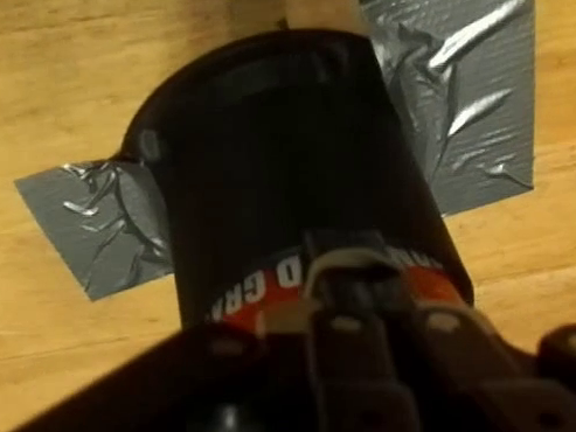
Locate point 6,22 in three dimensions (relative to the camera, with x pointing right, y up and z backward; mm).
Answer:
(-75, 52, -220)

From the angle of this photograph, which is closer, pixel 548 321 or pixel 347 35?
pixel 347 35

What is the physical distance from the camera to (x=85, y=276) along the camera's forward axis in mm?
309

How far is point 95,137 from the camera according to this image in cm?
25.8

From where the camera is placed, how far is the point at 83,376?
36.6 cm

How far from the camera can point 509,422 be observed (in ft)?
0.338

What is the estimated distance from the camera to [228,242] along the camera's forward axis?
22.0 cm

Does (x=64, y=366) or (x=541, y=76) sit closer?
(x=541, y=76)

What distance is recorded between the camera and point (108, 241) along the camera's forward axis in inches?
11.64

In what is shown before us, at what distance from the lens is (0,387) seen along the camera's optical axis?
1.179 ft

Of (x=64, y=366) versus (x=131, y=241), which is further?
(x=64, y=366)

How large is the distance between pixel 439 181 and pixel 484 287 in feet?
0.268

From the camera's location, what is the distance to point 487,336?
0.435 feet

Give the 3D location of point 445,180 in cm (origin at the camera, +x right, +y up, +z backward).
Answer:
(5.4, 1.3, -30.7)

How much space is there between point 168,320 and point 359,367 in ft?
0.768

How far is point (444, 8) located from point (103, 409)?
17.8 cm

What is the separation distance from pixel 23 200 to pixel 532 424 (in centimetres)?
20.6

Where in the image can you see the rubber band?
(348, 258)
